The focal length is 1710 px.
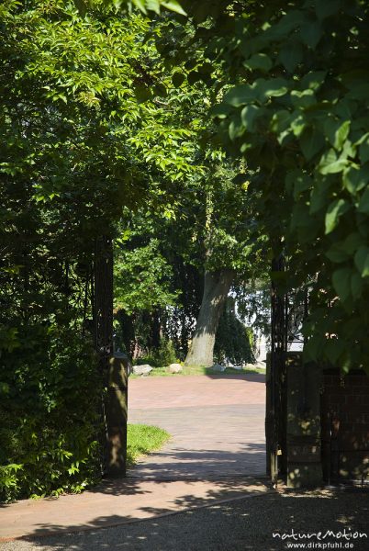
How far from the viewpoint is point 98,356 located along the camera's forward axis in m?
19.9

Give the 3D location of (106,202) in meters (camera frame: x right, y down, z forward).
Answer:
(-0.90, -0.84, 19.59)

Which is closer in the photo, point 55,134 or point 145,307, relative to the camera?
point 55,134

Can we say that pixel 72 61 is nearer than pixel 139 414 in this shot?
Yes

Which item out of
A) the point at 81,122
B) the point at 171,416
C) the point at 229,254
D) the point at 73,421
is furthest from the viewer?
the point at 229,254

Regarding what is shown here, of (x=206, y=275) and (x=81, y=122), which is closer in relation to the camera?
(x=81, y=122)

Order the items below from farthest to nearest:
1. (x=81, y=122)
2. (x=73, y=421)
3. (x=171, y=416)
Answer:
(x=171, y=416) > (x=81, y=122) > (x=73, y=421)

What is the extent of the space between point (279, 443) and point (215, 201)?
9.93 meters

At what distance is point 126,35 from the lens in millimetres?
21437

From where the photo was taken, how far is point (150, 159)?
829 inches

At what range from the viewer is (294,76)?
820cm

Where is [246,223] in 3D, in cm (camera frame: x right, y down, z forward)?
(56, -47, 1544)

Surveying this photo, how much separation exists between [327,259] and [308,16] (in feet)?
4.74

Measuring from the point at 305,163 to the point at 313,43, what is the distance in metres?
0.68

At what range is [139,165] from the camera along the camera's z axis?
20.8 metres

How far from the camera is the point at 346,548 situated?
45.8ft

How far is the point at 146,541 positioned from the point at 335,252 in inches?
355

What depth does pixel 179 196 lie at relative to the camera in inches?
924

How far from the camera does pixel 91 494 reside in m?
18.7

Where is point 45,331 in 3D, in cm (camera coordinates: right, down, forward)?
(-151, 61, 1858)

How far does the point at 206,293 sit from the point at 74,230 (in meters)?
54.4

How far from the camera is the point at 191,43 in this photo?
968 centimetres

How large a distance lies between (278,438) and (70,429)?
8.74 ft
